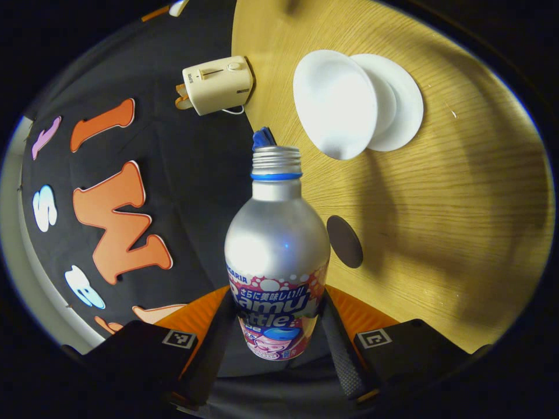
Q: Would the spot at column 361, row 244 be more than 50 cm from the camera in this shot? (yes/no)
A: no
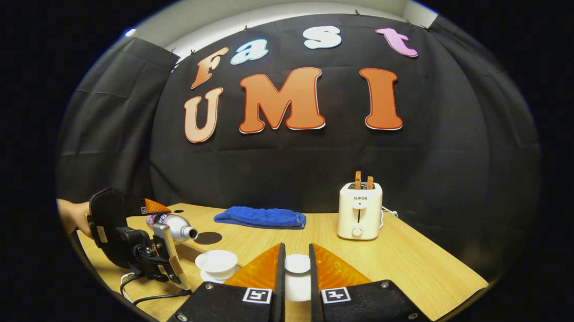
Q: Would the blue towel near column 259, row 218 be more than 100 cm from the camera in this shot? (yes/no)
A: no
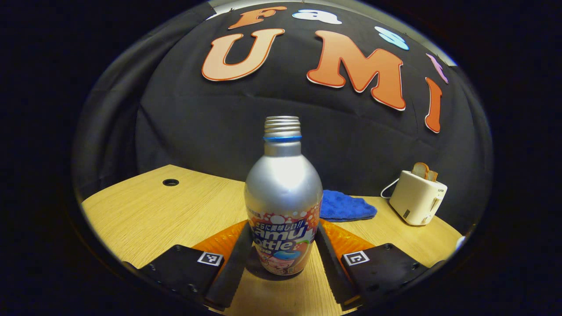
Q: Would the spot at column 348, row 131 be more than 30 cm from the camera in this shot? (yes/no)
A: yes
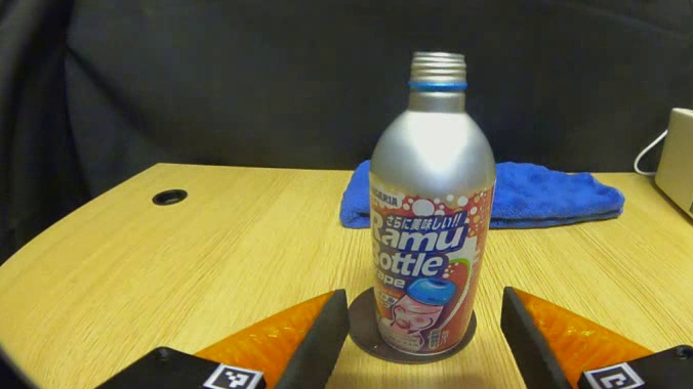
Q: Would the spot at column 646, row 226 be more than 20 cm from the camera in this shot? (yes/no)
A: yes
